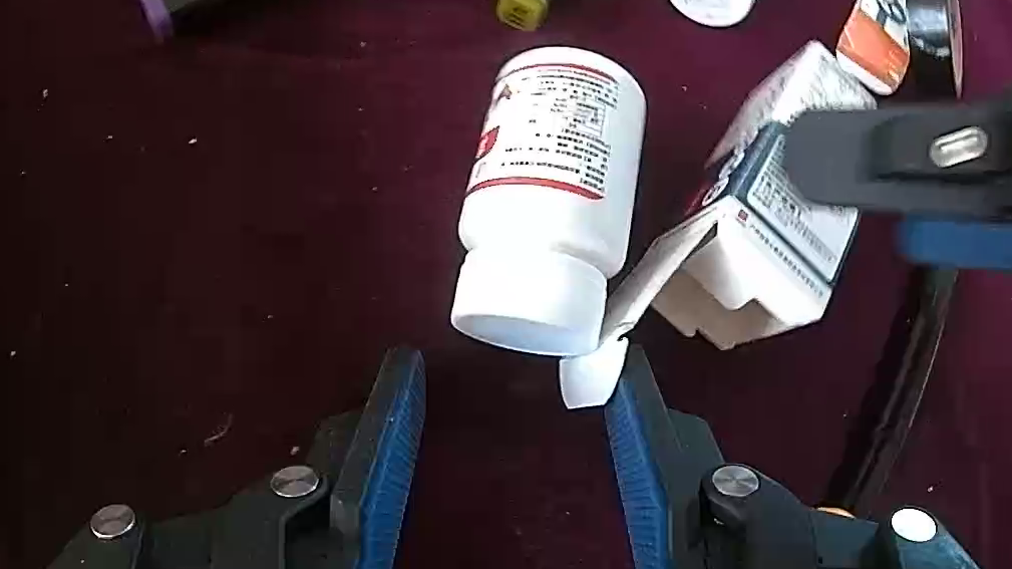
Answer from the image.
> Can I get the width of the white bottle at (547, 213) in centimetres?
3.4cm
